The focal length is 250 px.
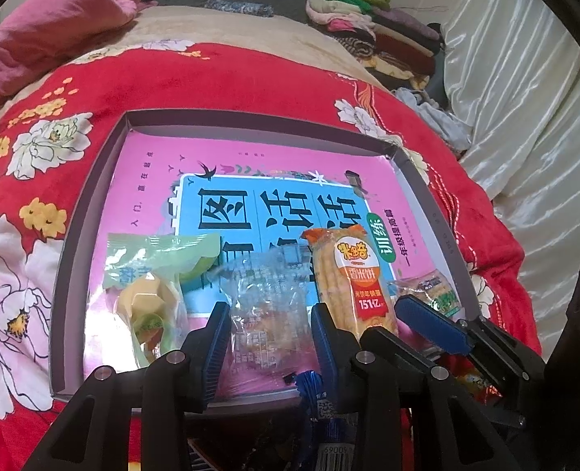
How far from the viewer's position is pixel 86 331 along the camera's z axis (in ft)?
0.329

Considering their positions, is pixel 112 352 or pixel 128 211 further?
pixel 128 211

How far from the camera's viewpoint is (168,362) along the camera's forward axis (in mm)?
70

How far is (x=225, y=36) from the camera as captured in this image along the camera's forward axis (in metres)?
0.509

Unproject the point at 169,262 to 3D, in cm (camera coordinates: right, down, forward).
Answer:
(-6.8, 1.5, 13.1)

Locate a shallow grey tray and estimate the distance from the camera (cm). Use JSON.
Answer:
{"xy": [75, 229], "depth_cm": 10.9}

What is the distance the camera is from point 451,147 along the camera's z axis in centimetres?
110.6

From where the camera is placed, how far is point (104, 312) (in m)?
0.111

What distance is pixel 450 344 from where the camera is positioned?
120mm

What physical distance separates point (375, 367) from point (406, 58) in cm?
183.9

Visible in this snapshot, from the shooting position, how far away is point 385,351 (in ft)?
0.357

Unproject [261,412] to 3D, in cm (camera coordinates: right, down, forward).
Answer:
(-1.1, 7.7, 9.0)

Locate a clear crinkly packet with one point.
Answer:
(270, 291)

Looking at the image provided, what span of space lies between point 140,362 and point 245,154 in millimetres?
186

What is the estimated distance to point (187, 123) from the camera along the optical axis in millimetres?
202

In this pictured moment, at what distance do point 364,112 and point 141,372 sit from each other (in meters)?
0.464

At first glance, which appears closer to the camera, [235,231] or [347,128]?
[235,231]

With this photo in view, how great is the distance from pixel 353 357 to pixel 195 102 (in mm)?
299

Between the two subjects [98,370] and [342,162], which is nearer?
[98,370]
